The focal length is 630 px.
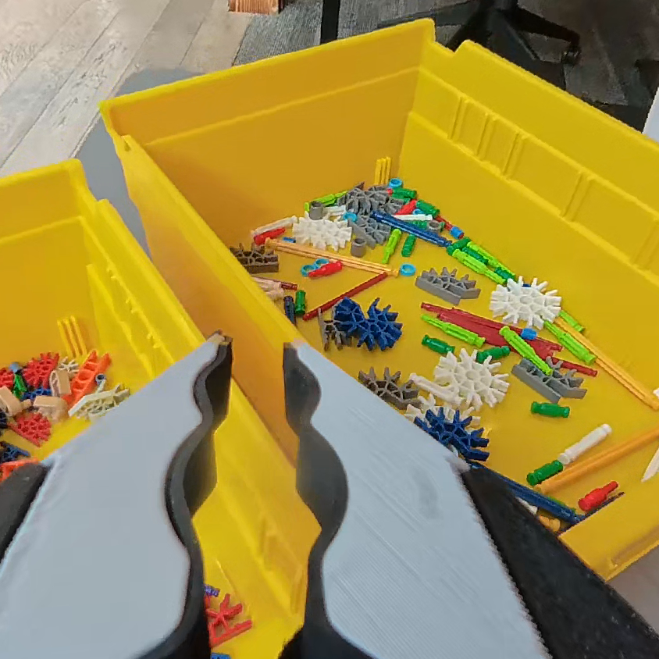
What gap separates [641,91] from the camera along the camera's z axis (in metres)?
2.212

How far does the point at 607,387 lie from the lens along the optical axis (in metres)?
0.345

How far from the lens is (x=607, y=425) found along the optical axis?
326 millimetres

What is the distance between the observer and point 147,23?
94.70 inches

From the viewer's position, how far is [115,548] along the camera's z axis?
76 millimetres

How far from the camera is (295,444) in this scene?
0.779 feet

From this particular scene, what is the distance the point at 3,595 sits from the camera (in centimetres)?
6.8

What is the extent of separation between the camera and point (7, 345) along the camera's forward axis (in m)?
0.305

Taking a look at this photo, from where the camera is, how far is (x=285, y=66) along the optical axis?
368 millimetres
